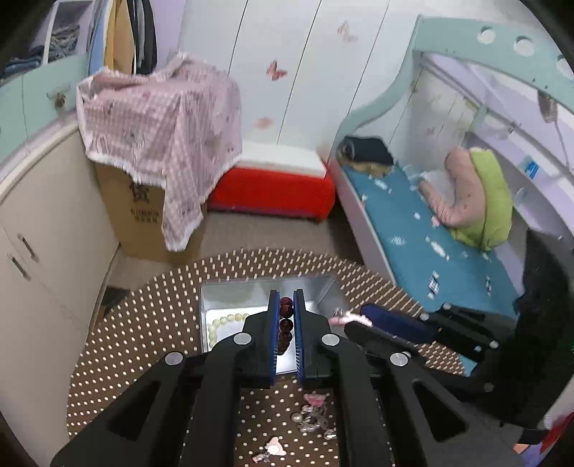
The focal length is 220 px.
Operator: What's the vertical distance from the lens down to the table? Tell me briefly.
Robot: The lens's height over the table is 10.0in.
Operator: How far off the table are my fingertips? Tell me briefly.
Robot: The fingertips are 5.3in off the table.
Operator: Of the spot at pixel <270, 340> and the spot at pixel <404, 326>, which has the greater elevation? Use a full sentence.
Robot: Of the spot at pixel <270, 340> and the spot at pixel <404, 326>, the spot at pixel <270, 340> is higher.
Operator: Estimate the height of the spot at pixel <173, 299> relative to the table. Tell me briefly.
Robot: The spot at pixel <173, 299> is 0.0in above the table.
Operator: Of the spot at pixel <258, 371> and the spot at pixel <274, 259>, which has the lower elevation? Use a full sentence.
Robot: Of the spot at pixel <258, 371> and the spot at pixel <274, 259>, the spot at pixel <274, 259> is lower.
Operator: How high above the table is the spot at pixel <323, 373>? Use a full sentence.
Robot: Measured up from the table, the spot at pixel <323, 373> is at 7.1in.
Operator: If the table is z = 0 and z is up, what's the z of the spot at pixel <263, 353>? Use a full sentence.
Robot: Measured up from the table, the spot at pixel <263, 353> is at 6.7in.
